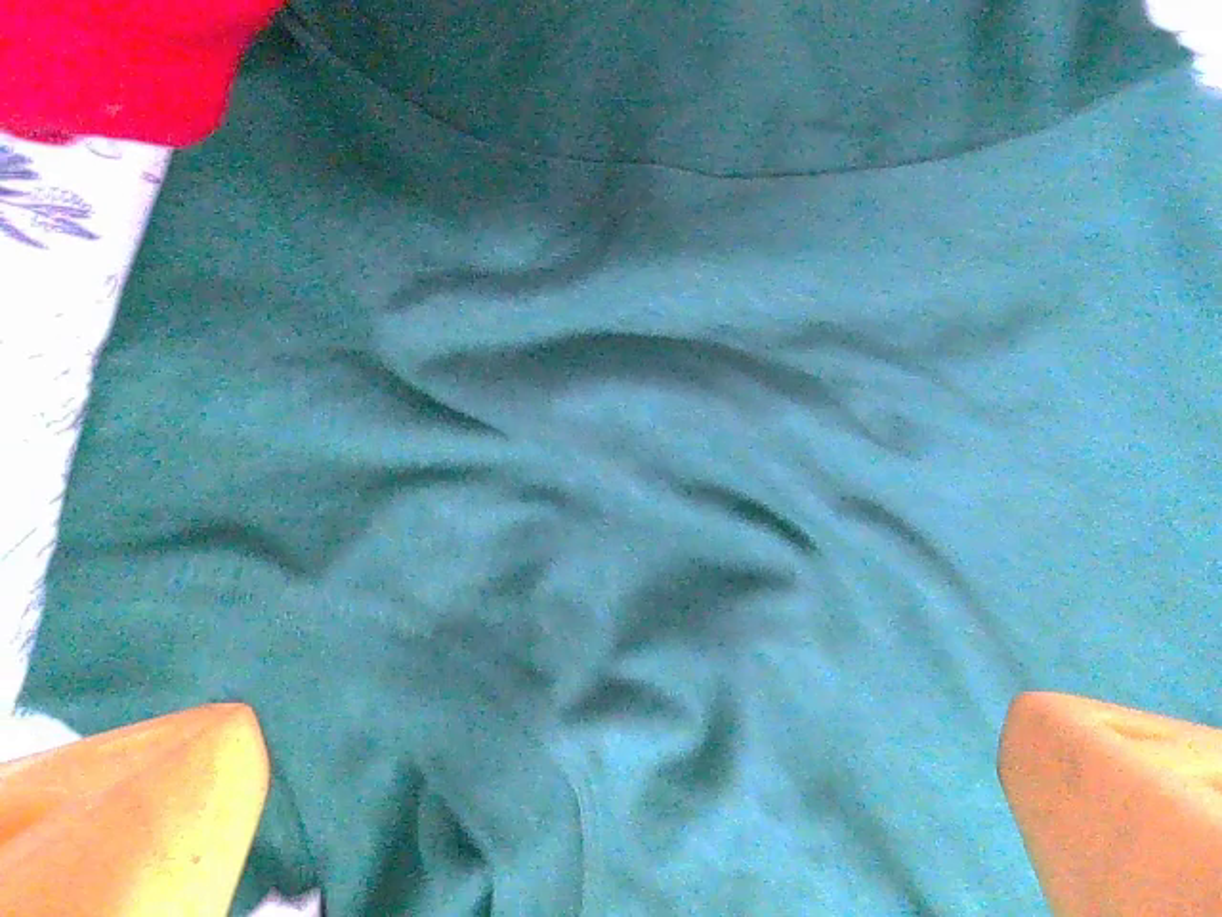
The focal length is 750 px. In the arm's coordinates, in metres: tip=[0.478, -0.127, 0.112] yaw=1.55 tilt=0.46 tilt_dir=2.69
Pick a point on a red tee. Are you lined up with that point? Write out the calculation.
Red tee: pixel (100, 67)
Spot straight below the gripper: (553, 585)
Gap right in the image ≈ -0.068 m
Gap up in the image ≈ 0.088 m
Image right, in the arm's axes = (cos(yaw), sin(yaw)) = (cos(1.55), sin(1.55)) = (0.021, 1.000)
Image up, in the arm's axes = (-sin(yaw), cos(yaw)) = (-1.000, 0.021)
Move = gap right × image right + gap up × image up = -0.068 × (0.021, 1.000) + 0.088 × (-1.000, 0.021) = (-0.089, -0.066) m
Target = tip + move = (0.478, -0.127) + (-0.089, -0.066) = (0.389, -0.193) m
Length of the move = √((-0.089)² + (-0.066)²) = 0.111 m
Lined up (within 0.02 m)? 0.111 ≥ 0.02, so no
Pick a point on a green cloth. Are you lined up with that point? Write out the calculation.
Green cloth: pixel (634, 411)
Spot straight below the gripper: (553, 585)
Gap right in the image ≈ 0.020 m
Gap up in the image ≈ 0.042 m
Image right, in the arm's axes = (cos(yaw), sin(yaw)) = (cos(1.55), sin(1.55)) = (0.021, 1.000)
Image up, in the arm's axes = (-sin(yaw), cos(yaw)) = (-1.000, 0.021)
Move = gap right × image right + gap up × image up = 0.020 × (0.021, 1.000) + 0.042 × (-1.000, 0.021) = (-0.042, 0.021) m
Target = tip + move = (0.478, -0.127) + (-0.042, 0.021) = (0.436, -0.106) m
Length of the move = √((-0.042)² + 0.021²) = 0.047 m
Lined up (within 0.02 m)? 0.047 ≥ 0.02, so no
